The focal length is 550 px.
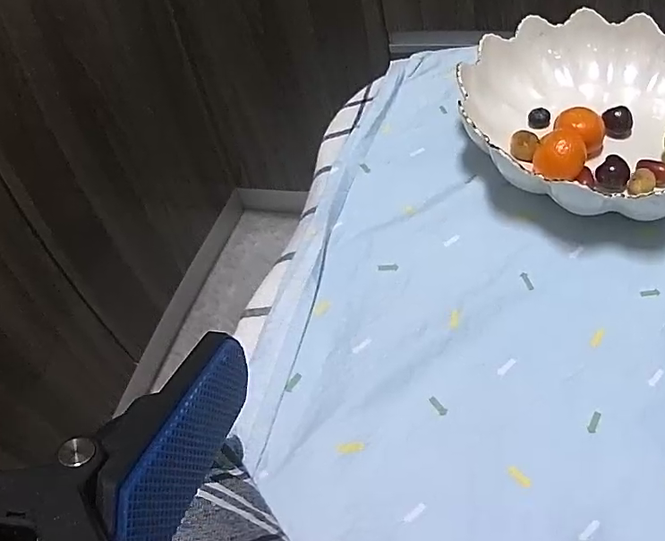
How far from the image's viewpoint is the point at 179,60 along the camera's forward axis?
91.3cm

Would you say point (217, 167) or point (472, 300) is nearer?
point (472, 300)

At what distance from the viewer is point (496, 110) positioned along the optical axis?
467mm

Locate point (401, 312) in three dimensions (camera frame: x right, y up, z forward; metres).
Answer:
(0.047, -0.029, 0.379)

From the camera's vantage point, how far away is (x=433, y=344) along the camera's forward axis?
0.357m

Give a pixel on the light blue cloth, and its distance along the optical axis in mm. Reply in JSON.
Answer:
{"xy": [563, 381], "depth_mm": 317}

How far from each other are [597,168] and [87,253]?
0.704m

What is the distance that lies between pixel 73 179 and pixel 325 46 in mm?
444

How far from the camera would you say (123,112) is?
80.8cm

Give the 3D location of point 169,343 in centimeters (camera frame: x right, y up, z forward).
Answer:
(-31.0, -14.2, 100.4)

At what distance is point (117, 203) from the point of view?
32.91 inches

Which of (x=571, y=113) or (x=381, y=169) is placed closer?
(x=571, y=113)

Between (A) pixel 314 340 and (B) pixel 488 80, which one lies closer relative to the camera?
(A) pixel 314 340

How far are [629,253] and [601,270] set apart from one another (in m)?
0.029

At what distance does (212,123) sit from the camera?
104.1 cm

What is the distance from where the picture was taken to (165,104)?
90.7 cm

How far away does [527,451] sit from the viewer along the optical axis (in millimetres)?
294

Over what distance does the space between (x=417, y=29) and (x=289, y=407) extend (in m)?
0.617
